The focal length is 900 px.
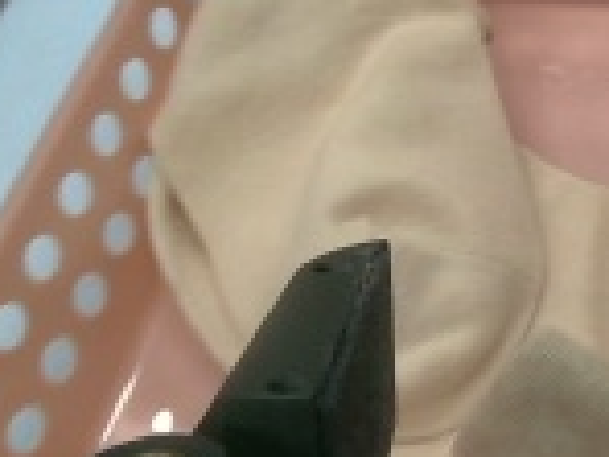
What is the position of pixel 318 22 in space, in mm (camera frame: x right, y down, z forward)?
(4, -46, 206)

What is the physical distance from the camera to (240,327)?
0.196 metres

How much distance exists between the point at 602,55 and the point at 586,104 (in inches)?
0.63

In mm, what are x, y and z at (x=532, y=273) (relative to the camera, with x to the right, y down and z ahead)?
(47, 9, 180)

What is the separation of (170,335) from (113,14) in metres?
0.070

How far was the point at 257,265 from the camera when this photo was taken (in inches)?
7.87

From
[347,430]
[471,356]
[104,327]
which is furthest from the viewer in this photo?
[104,327]

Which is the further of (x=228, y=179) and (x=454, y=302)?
(x=228, y=179)

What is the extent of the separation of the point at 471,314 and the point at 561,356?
2.70 inches

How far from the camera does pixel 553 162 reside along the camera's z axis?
0.202 meters

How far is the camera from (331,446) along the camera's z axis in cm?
7.3

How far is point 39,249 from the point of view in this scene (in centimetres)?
18.9

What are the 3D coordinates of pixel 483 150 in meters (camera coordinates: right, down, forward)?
(0.038, -0.017, 0.189)

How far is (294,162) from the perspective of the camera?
205 mm

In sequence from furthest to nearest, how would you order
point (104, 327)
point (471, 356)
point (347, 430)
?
point (104, 327), point (471, 356), point (347, 430)

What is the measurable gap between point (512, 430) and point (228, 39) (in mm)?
122

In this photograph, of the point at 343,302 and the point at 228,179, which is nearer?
the point at 343,302

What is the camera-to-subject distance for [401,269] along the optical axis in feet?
0.579

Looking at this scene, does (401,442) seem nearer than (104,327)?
Yes

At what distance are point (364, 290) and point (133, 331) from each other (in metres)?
0.125

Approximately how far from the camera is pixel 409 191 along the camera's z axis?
7.17 inches

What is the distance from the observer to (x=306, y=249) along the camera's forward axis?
18.3cm

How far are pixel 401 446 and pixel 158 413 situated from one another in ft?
0.185
